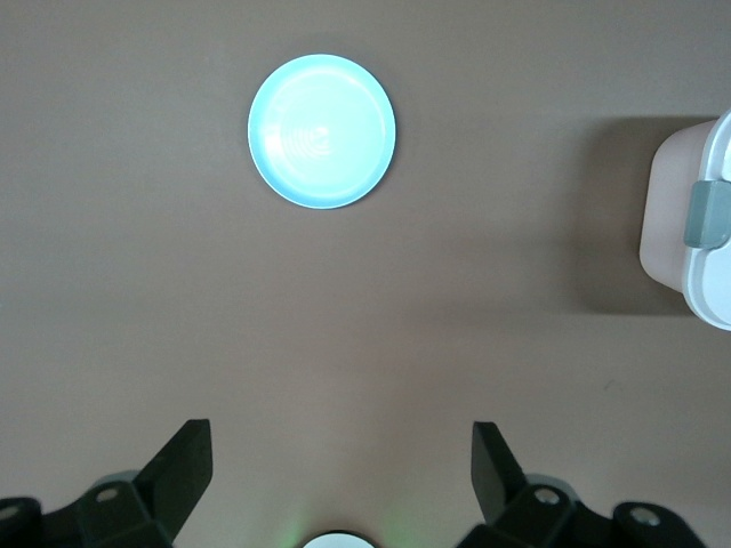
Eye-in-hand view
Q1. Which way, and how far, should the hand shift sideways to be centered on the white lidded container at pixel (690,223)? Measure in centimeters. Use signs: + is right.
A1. 32.7

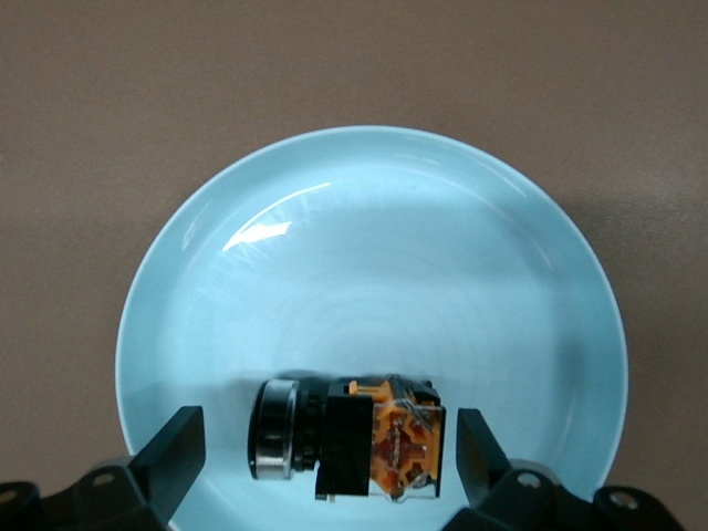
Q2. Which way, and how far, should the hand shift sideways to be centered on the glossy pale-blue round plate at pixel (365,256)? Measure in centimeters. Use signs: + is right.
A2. 1.3

